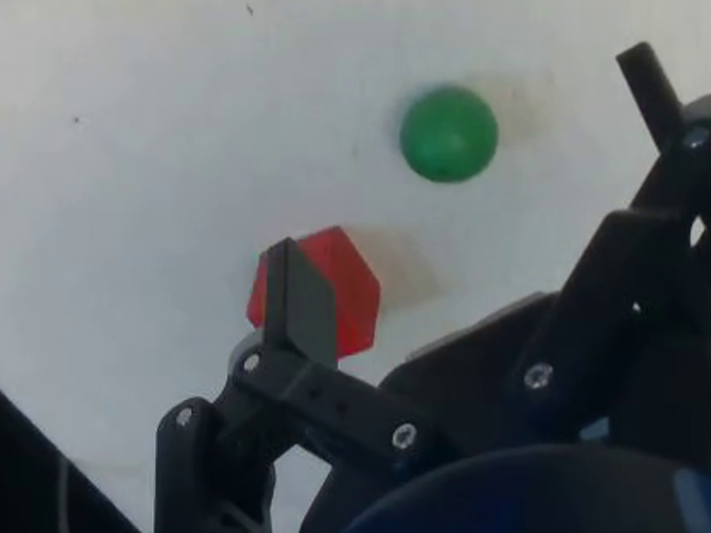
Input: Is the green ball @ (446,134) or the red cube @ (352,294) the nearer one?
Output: the green ball
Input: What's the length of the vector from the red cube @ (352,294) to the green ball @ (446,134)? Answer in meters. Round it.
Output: ~0.12 meters
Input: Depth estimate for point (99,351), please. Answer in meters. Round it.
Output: ~0.64 meters
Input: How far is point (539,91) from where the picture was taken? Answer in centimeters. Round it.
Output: ~48 centimeters
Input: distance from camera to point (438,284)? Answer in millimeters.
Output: ~568 millimeters
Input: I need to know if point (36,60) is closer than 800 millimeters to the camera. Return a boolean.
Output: true
